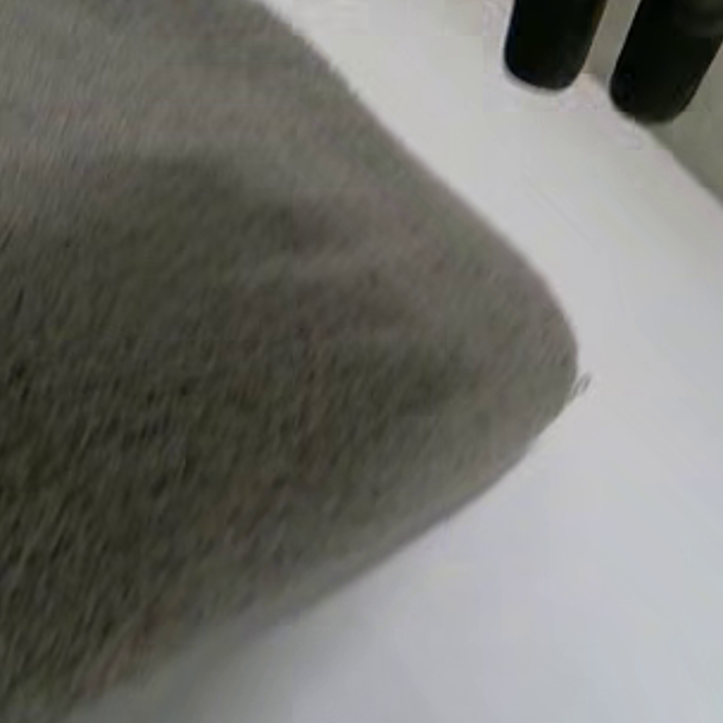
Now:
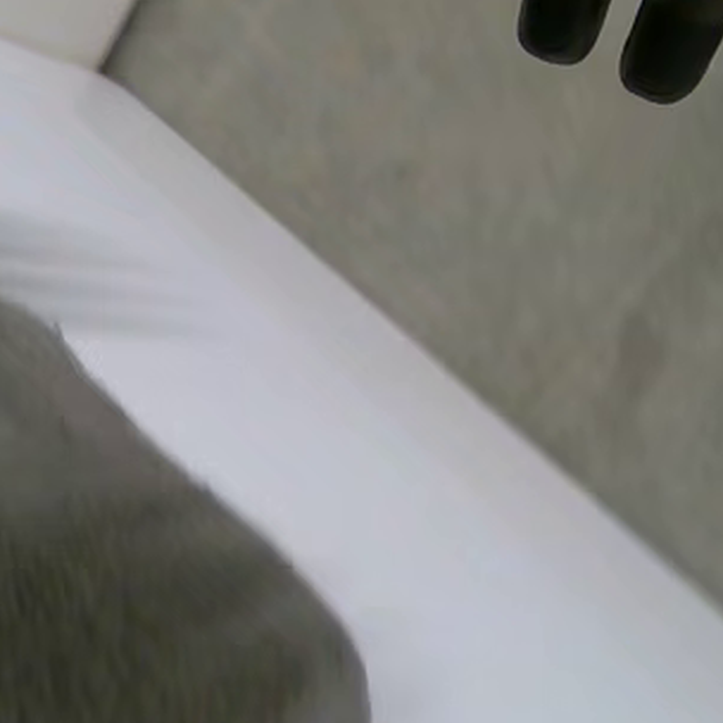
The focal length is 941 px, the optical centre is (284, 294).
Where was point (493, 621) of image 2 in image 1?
[462, 120]
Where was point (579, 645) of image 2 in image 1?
[541, 155]
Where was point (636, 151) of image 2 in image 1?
out of view
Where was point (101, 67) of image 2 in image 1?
out of view
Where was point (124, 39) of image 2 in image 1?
out of view
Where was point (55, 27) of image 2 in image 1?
out of view
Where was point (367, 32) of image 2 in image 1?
out of view
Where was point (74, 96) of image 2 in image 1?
out of view
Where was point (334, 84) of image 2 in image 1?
out of view
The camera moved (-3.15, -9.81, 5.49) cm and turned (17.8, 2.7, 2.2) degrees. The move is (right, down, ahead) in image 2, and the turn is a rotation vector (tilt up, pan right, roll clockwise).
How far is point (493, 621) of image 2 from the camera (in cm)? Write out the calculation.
Match in image 1: (462, 120)
Lens distortion: small
With the camera's turn undone = (462, 120) rotated by (-17.8, -2.7, -2.2) degrees = (414, 409)
Disparity in y = 409 - 621 = -212 px
Pixels from centre = 409 - 294 = 115 px
Depth = (focal length * move down - pixels from centre * move ahead) / disparity = (941 * (-9.81) - 115 * 5.49) / (-212) = (-9231.21 - 631.35) / (-212) = -9862.56 / (-212) = 46.5 cm
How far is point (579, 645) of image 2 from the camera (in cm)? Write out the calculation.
Match in image 1: (541, 155)
Lens distortion: small
With the camera's turn undone = (541, 155) rotated by (-17.8, -2.7, -2.2) degrees = (494, 441)
Disparity in y = 441 - 645 = -204 px
Pixels from centre = 441 - 294 = 147 px
Depth = (focal length * move down - pixels from centre * move ahead) / disparity = (941 * (-9.81) - 147 * 5.49) / (-204) = (-9231.21 - 807.03) / (-204) = -10038.24 / (-204) = 49.2 cm
